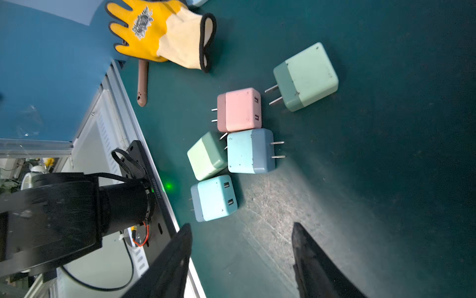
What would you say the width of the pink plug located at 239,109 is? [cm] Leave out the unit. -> 5.0
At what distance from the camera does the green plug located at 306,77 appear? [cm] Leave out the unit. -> 14.8
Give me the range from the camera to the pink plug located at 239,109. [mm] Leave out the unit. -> 179
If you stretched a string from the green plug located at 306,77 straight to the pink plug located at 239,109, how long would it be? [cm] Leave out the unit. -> 7.0
